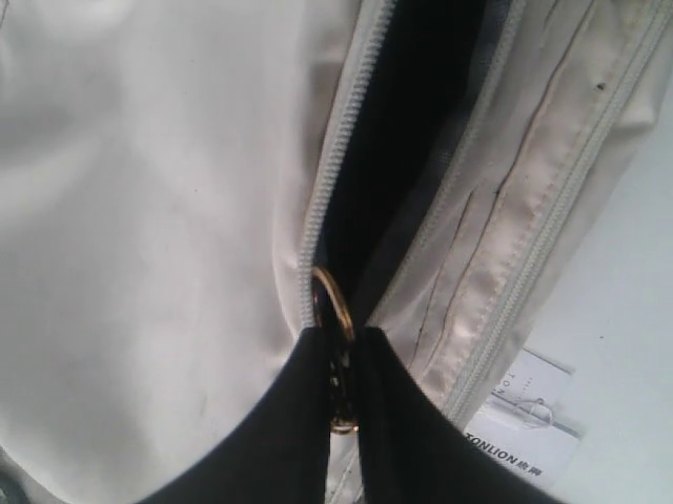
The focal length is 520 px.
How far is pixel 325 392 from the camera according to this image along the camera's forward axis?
8.6 centimetres

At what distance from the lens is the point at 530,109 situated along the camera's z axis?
155 mm

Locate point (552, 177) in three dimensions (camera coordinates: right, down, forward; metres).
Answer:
(0.066, -0.015, 0.158)

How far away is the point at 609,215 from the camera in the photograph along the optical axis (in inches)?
11.85

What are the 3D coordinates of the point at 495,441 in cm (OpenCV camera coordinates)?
(10.4, 13.7, 33.7)

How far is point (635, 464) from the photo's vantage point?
1.041ft

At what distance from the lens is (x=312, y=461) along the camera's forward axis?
67 mm

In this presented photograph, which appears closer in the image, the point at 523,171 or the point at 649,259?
the point at 523,171

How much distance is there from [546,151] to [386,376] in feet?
0.32

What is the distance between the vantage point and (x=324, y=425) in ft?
0.25

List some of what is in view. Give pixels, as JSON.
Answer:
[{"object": "gold zipper pull ring", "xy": [334, 300]}]

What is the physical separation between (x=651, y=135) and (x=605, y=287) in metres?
0.09

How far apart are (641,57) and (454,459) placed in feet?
0.43

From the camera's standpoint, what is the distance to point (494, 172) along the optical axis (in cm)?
16.3

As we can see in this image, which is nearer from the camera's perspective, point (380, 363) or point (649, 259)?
point (380, 363)

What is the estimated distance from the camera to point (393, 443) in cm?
7.1

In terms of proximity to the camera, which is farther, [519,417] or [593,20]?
[519,417]

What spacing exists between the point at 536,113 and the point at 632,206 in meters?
0.18
